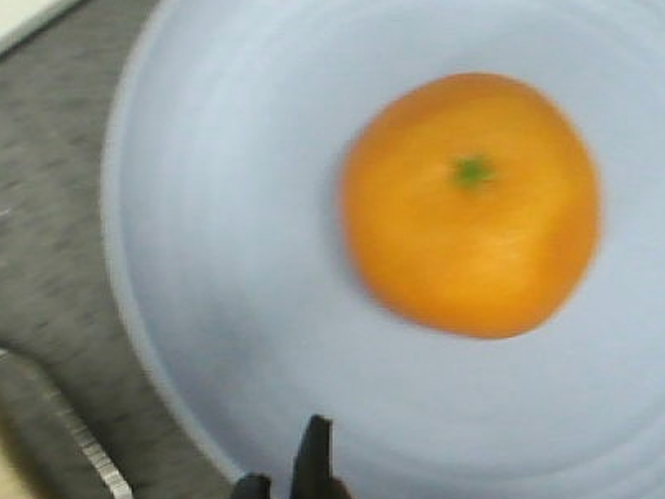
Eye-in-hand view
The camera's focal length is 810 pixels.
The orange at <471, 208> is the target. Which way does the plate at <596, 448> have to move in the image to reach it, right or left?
Left.
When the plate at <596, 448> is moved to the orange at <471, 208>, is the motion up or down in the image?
Up.
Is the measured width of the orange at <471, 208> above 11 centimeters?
No.
